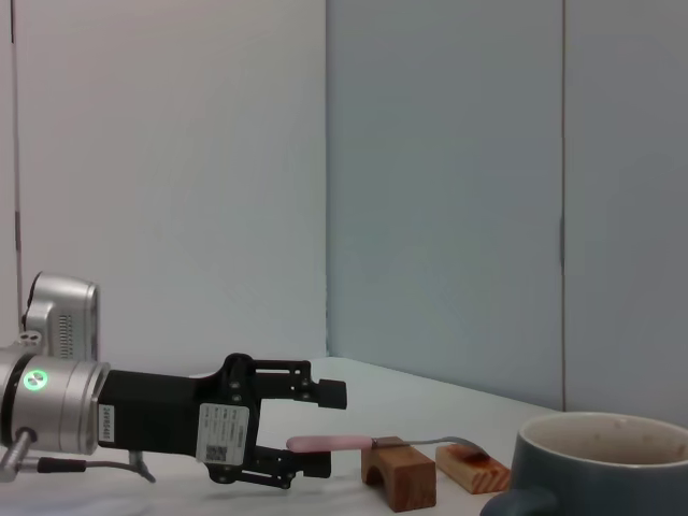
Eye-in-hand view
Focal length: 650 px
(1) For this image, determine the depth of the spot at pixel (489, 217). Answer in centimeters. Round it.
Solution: Approx. 73 cm
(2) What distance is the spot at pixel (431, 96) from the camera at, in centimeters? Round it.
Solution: Approx. 79 cm
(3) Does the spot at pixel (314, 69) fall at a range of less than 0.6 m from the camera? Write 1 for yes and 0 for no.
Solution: 0
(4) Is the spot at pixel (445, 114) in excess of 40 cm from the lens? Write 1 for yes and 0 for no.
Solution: 1
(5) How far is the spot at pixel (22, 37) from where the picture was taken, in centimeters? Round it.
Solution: Approx. 73 cm
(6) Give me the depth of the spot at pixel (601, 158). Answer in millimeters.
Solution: Approx. 625 mm
